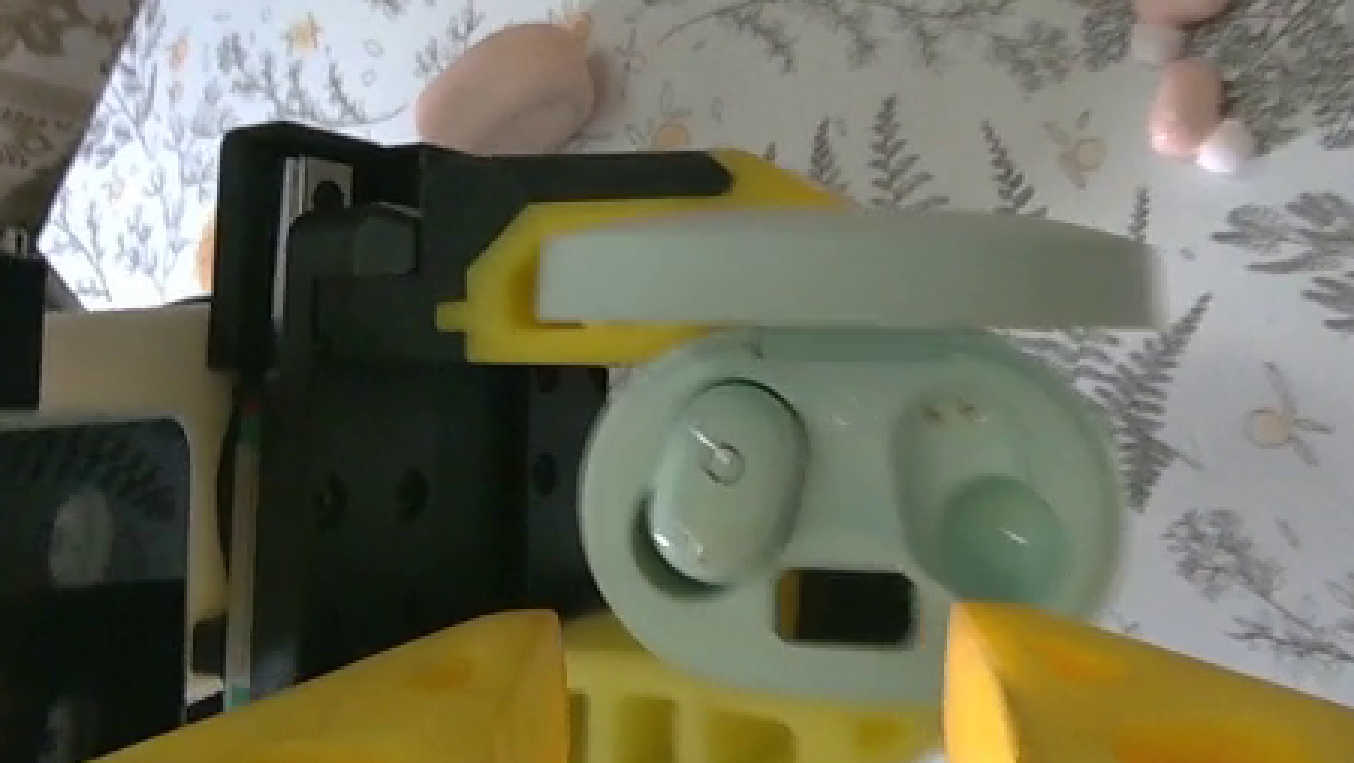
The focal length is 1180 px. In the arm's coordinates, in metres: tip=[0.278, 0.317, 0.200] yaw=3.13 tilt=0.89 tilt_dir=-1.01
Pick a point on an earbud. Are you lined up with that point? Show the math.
Earbud: at (731, 484)
Where the gripper would land, going straight down: (1248, 585)
Error right in the picture ≈ -0.017 m
Error up in the picture ≈ 0.015 m
Picture right, in the arm's axes = (cos(yaw), sin(yaw)) = (cos(3.13), sin(3.13)) = (-1.000, 0.012)
Picture up, in the arm's axes = (-sin(yaw), cos(yaw)) = (-0.012, -1.000)
Move = error right × picture right + error up × picture up = -0.017 × (-1.000, 0.012) + 0.015 × (-0.012, -1.000) = (0.017, -0.015) m
New position = tip + move = (0.278, 0.317) + (0.017, -0.015) = (0.295, 0.302) m
Length of the move = √(0.017² + (-0.015)²) = 0.023 m
Lined up (within 0.02 m)? 0.023 ≥ 0.02, so no
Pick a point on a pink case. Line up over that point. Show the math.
Pink case: at (499, 91)
Where the gripper would land, going straight down: (1248, 585)
Error right in the picture ≈ -0.181 m
Error up in the picture ≈ 0.138 m
Picture right, in the arm's axes = (cos(yaw), sin(yaw)) = (cos(3.13), sin(3.13)) = (-1.000, 0.012)
Picture up, in the arm's axes = (-sin(yaw), cos(yaw)) = (-0.012, -1.000)
Move = error right × picture right + error up × picture up = -0.181 × (-1.000, 0.012) + 0.138 × (-0.012, -1.000) = (0.179, -0.140) m
New position = tip + move = (0.278, 0.317) + (0.179, -0.140) = (0.457, 0.177) m
Length of the move = √(0.179² + (-0.140)²) = 0.227 m
Lined up to begin with (within 0.02 m)? 0.227 ≥ 0.02, so no
